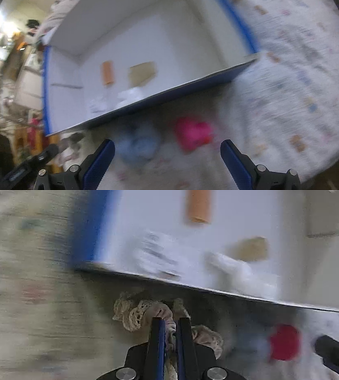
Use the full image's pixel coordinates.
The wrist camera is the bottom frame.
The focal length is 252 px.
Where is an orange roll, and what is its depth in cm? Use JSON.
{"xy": [199, 199], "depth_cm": 26.6}
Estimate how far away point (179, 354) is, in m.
0.091
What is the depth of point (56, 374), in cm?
17.2
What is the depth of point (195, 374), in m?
0.079
